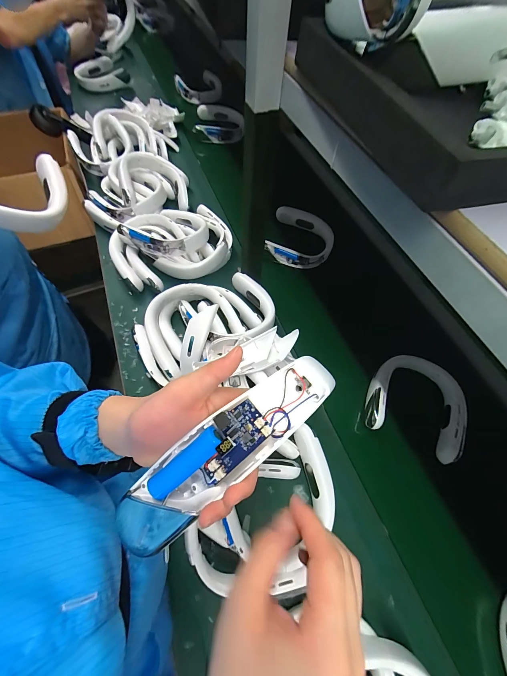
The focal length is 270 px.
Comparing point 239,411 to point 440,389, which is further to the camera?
point 440,389

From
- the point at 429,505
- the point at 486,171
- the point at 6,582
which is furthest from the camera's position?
the point at 429,505

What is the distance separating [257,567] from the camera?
162 millimetres

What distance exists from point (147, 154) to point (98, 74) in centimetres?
71.6

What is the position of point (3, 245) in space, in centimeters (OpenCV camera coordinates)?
(-43.5, -16.1, 47.8)

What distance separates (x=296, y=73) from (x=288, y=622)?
0.533 meters

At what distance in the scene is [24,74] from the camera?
1.023 metres

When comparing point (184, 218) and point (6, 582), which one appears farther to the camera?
point (184, 218)

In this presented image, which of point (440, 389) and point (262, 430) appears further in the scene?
point (440, 389)

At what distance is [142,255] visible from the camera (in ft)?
2.407

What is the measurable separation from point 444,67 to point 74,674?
0.564 meters

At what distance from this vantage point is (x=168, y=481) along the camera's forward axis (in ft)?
0.680

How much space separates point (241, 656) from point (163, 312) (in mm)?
570

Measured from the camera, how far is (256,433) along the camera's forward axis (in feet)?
0.661

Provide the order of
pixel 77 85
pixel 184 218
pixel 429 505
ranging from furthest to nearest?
pixel 77 85, pixel 184 218, pixel 429 505

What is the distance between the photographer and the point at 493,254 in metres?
0.204

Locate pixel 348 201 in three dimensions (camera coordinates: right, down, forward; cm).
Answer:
(27.4, -39.3, 79.0)

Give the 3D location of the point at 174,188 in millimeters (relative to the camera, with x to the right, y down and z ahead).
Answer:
(-249, -474, 868)

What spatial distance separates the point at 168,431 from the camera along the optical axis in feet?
0.613

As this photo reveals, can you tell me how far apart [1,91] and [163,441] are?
5.450 feet

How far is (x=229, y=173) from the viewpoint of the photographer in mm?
1069

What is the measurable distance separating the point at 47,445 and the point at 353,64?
1.361ft

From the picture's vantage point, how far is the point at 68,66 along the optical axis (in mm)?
1170
